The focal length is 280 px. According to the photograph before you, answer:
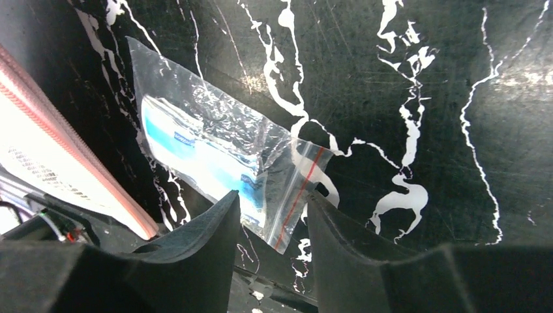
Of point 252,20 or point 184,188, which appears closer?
point 252,20

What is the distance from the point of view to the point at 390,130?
113 mm

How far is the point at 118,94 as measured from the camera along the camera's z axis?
0.650 feet

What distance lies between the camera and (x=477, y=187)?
0.107m

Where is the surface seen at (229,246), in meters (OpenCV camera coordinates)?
(-0.019, 0.036, 0.117)

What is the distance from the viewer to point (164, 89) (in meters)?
0.165

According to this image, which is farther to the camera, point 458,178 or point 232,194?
point 232,194

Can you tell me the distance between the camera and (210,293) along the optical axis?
86mm

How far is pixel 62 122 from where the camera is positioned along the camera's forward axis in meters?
0.139

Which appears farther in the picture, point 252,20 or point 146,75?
point 146,75

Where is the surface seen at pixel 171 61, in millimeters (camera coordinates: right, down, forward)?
(-59, -54, 156)

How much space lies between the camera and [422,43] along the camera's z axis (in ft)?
0.308

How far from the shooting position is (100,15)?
0.551 feet

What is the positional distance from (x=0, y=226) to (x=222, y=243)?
848 mm

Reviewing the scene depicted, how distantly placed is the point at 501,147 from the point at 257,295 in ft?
0.698

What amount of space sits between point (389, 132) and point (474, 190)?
3.9cm

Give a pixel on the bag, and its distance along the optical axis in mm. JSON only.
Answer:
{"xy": [209, 153], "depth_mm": 163}

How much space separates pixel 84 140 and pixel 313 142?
234 millimetres
